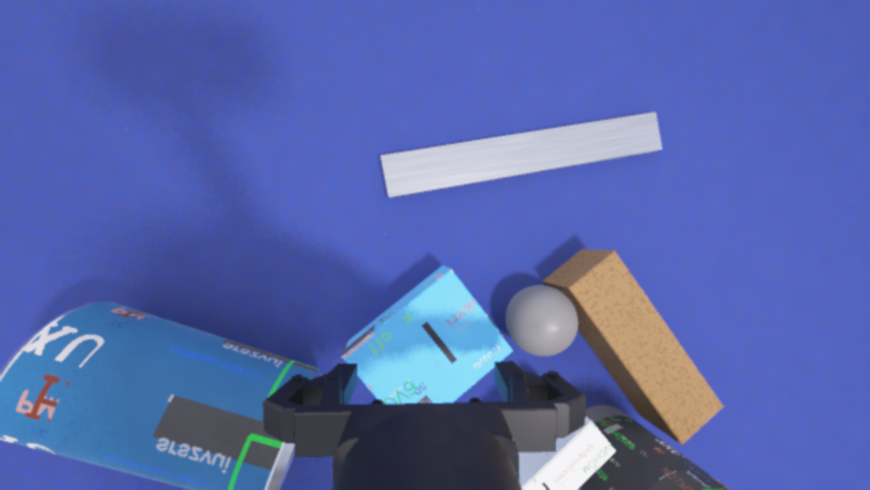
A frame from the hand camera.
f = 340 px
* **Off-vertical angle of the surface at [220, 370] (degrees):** 32
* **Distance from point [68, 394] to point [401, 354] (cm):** 14.1
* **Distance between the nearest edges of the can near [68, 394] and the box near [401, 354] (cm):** 1.5
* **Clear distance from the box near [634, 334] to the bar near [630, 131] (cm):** 5.8
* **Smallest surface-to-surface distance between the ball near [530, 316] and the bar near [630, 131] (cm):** 7.2
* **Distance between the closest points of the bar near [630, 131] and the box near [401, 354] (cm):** 4.9
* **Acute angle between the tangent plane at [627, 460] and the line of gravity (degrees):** 0
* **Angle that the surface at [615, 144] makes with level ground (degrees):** 0
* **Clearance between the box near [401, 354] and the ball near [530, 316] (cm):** 0.4
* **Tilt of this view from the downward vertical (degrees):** 7
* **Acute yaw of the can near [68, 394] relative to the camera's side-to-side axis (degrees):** 21
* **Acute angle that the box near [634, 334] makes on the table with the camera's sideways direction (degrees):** 53
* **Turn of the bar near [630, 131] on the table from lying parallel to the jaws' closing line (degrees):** 11
